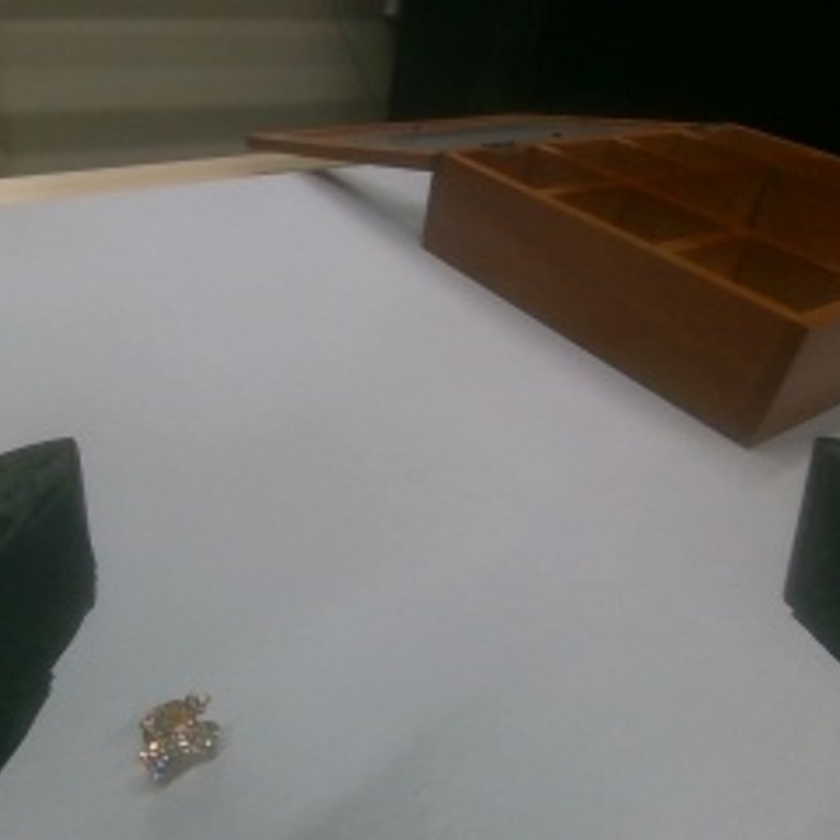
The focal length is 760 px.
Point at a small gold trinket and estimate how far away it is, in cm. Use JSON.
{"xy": [183, 740], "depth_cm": 16.2}
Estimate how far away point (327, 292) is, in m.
0.344
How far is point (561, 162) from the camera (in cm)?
40.8
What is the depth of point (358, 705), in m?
0.174
